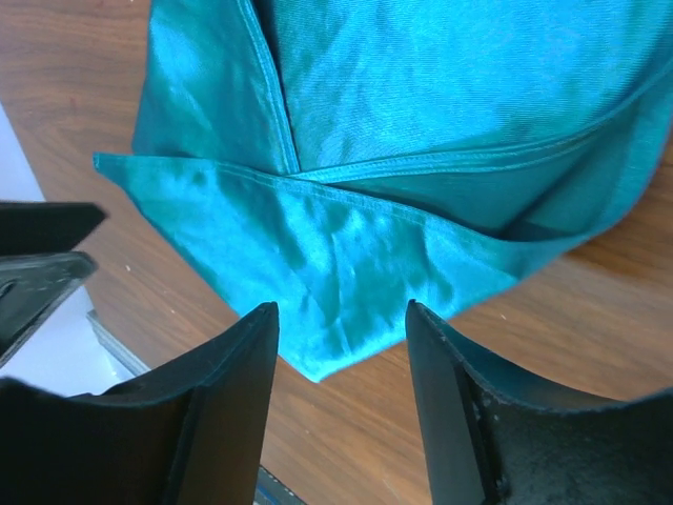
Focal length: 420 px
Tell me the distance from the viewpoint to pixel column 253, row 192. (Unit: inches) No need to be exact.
Pixel column 253, row 192 sits about 10 inches away.
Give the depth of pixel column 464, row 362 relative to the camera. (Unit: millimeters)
It's roughly 89 millimeters from the lens.
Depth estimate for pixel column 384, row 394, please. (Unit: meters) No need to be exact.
Close to 0.27 meters.
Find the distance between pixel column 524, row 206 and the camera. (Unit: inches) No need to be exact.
It's about 6 inches away.
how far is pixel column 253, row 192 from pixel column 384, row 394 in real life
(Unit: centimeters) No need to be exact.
My estimate is 15 centimeters.
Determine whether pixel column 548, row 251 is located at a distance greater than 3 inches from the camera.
Yes.
